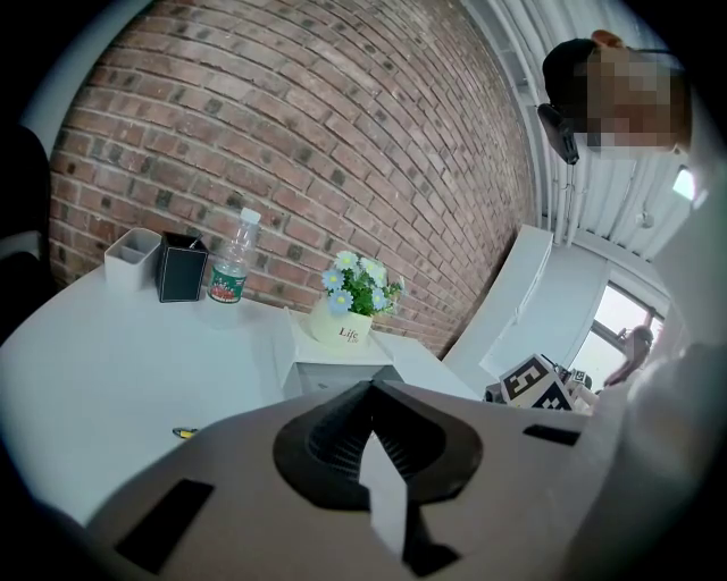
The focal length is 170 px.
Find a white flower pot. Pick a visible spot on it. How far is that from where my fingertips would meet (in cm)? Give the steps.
Where the fingertips would meet: at (377, 373), depth ~ 11.0 cm
White flower pot: at (347, 329), depth ~ 30.9 cm
Ahead = object depth - fingertip depth = 30.9 - 11.0 = 19.9 cm
Right of the fingertips ~ -4.2 cm
Down from the fingertips ~ 1.1 cm
Straight-line distance = sqrt(ahead**2 + right**2 + down**2) = sqrt(19.9**2 + (-4.2)**2 + 1.1**2) = 20.4 cm
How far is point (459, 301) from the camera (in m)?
1.088
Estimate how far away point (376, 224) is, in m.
0.532
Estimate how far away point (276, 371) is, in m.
0.273
